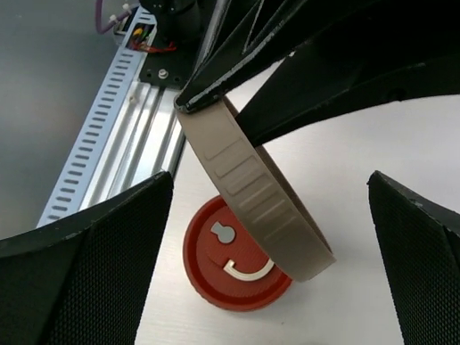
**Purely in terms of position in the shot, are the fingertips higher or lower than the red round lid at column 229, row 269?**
higher

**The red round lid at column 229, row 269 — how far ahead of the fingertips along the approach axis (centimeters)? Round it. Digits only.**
3

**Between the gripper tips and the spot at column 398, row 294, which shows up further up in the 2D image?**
the gripper tips

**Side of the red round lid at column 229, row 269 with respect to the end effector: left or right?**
left

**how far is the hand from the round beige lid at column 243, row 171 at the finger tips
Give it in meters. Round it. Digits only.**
0.02

